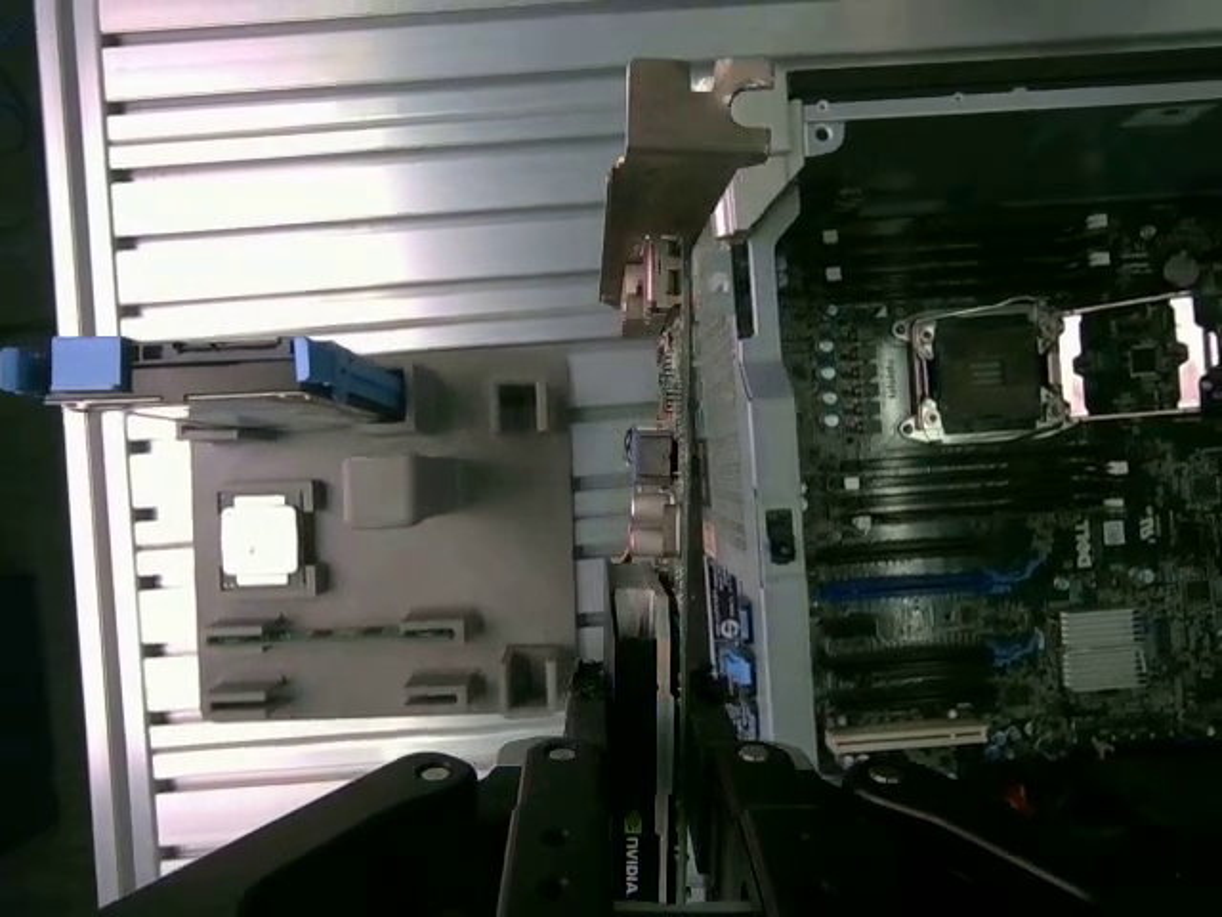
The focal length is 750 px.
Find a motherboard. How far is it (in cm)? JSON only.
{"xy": [1012, 457], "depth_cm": 42.0}
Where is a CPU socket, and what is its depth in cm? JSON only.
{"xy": [986, 371], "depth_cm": 42.0}
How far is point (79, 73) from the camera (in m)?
0.44
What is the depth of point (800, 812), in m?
0.09
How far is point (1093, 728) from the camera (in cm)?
42.2
